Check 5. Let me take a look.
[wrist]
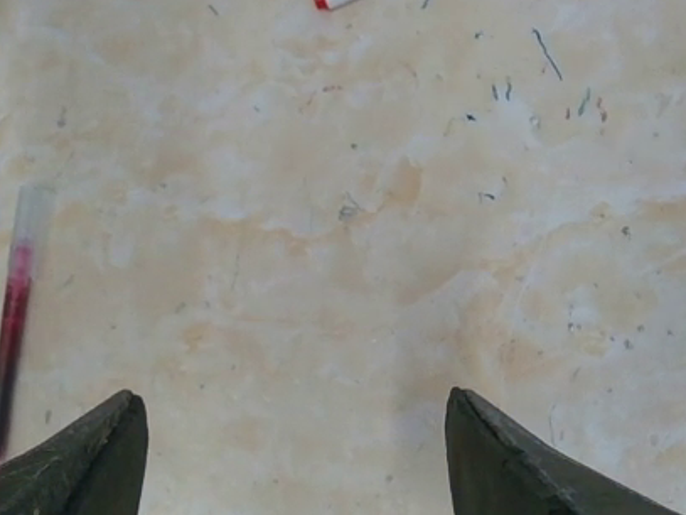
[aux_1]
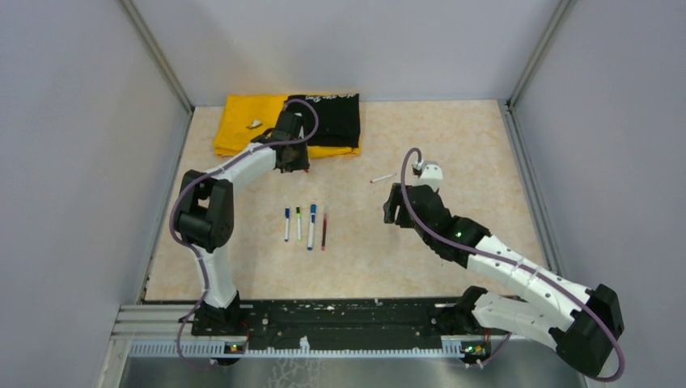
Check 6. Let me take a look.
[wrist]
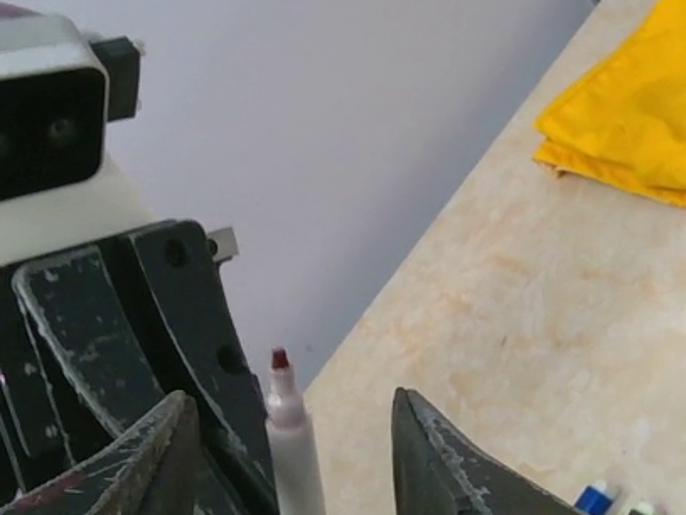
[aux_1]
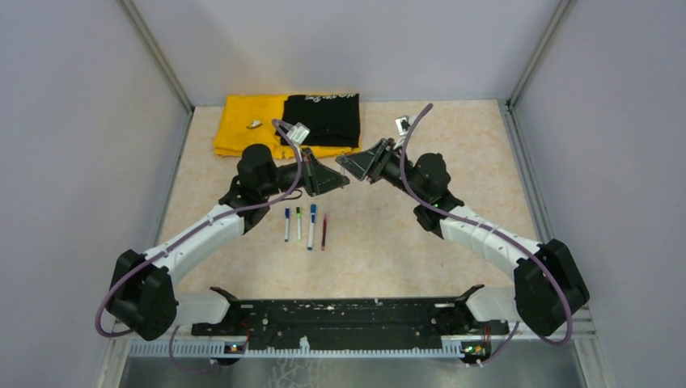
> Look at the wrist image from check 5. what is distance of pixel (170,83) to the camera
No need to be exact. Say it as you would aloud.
thirty-five centimetres
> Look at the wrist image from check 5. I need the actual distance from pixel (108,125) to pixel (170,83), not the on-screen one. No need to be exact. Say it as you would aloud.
four centimetres
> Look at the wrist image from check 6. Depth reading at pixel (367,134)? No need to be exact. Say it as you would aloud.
seventy-eight centimetres
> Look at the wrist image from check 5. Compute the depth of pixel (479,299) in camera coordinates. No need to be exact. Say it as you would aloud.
twenty-nine centimetres
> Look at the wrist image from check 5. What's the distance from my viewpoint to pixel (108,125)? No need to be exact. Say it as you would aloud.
thirty-five centimetres
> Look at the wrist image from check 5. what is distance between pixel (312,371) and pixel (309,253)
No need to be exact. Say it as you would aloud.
five centimetres
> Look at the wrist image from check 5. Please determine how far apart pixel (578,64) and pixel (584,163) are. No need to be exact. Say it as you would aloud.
four centimetres
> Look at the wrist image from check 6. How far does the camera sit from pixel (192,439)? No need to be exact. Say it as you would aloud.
thirteen centimetres
